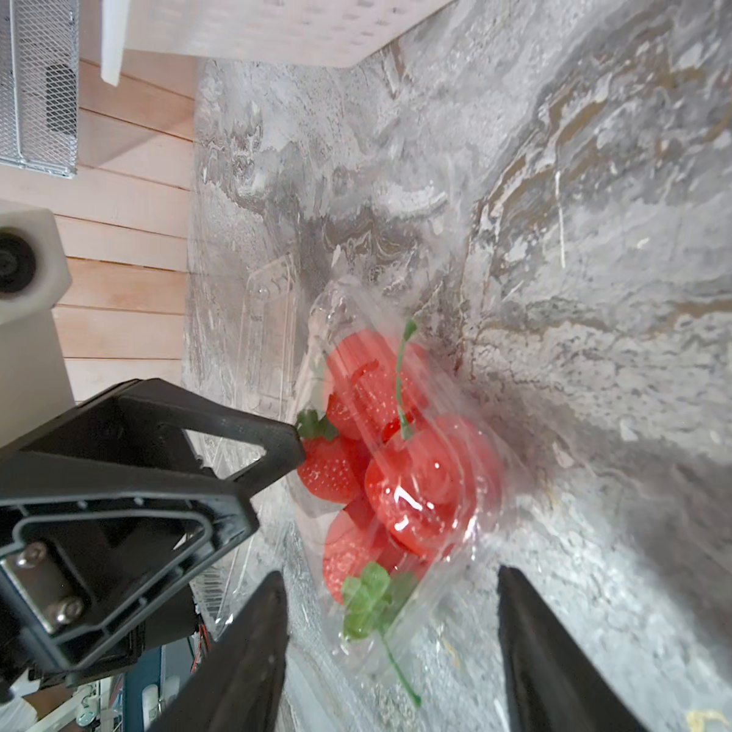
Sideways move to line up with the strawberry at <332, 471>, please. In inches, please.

1.0 inches left or so.

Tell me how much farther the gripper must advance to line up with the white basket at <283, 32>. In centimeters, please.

Close to 12.7 centimeters.

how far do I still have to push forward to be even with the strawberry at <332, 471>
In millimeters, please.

Close to 59 millimeters.

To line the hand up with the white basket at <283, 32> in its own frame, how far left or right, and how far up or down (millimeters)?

It's 44 millimeters left and 123 millimeters up in the gripper's frame.

